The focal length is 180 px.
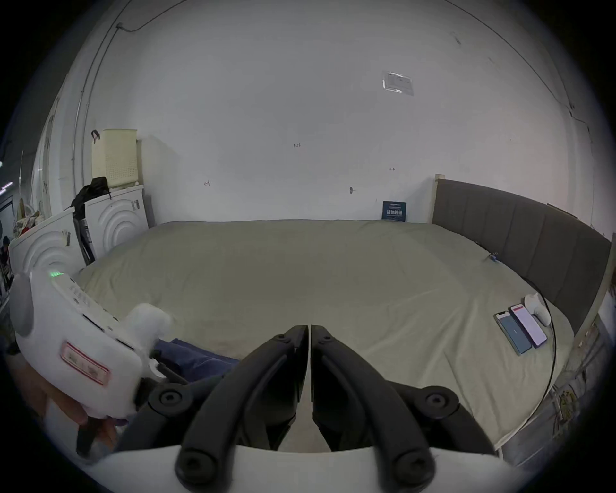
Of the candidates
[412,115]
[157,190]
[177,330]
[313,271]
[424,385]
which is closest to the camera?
[424,385]

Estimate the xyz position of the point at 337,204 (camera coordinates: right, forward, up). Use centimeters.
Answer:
(18.9, 113.1, 26.9)

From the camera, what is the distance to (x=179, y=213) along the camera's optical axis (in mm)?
1174

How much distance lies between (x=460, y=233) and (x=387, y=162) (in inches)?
24.25

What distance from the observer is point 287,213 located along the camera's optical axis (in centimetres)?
116.1

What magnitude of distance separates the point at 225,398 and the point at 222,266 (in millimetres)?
568

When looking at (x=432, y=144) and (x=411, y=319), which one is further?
(x=432, y=144)

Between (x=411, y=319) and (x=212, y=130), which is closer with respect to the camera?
(x=411, y=319)

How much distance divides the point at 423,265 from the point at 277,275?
47.0 centimetres

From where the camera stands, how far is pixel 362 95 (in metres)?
0.85

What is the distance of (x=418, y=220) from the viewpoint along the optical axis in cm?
113.8

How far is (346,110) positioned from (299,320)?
1.16 m

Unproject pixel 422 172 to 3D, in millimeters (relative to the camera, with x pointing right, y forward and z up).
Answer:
(773, 1011, 505)

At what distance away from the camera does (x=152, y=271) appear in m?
0.50

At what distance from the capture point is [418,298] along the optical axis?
0.39 meters

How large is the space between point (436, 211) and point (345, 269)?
892mm

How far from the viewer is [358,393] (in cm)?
4.7

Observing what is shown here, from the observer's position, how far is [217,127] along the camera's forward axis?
37.16 inches

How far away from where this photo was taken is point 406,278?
18.41 inches

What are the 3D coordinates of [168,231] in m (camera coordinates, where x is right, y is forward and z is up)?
(-0.868, 0.918, 0.093)

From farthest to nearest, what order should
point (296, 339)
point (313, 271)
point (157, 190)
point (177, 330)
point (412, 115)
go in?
point (157, 190), point (412, 115), point (313, 271), point (177, 330), point (296, 339)

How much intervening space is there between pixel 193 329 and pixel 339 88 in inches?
52.93

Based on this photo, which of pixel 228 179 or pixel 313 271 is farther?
pixel 228 179
